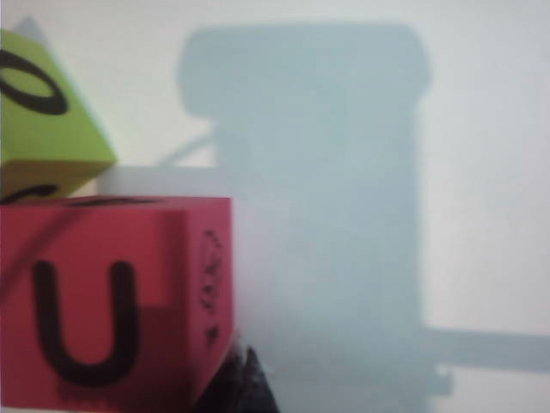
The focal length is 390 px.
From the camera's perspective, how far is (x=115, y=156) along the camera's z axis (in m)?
0.141

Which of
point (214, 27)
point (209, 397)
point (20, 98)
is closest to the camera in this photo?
point (209, 397)

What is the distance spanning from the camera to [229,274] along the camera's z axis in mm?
131

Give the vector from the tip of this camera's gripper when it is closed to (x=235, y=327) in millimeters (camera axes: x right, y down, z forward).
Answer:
(-7, 7, 45)

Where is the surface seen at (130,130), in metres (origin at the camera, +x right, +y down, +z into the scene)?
(-0.053, -0.027, 0.140)

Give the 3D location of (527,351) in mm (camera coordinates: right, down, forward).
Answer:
(82, 48, 130)

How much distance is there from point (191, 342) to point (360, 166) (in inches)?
3.02

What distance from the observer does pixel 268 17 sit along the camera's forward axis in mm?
130

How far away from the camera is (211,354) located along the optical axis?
0.106 meters

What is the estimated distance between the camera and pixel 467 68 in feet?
0.407

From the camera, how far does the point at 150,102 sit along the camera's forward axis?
0.453ft

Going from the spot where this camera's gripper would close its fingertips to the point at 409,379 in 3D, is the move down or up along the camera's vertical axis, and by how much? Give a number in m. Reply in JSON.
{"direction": "down", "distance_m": 0.023}

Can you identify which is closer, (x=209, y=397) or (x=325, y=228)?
(x=209, y=397)

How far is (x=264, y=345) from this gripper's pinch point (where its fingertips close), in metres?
0.047

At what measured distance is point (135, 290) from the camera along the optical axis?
0.088 meters

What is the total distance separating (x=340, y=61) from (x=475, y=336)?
102mm

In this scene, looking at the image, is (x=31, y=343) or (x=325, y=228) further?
(x=325, y=228)

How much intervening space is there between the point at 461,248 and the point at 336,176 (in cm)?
4.7

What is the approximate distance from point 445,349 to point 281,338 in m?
0.056

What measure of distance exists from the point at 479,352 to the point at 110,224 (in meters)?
0.122

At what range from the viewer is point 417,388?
0.444 ft

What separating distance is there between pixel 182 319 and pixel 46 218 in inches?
1.51

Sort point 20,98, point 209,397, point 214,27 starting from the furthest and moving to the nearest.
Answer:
point 214,27
point 20,98
point 209,397

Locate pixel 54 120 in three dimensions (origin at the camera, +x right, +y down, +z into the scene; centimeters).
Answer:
(-6.8, -2.6, 11.9)

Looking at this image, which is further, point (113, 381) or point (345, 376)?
point (345, 376)

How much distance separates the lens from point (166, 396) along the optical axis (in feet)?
0.293

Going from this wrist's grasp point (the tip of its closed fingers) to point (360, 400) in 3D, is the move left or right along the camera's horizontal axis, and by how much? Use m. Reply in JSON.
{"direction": "right", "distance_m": 0.037}
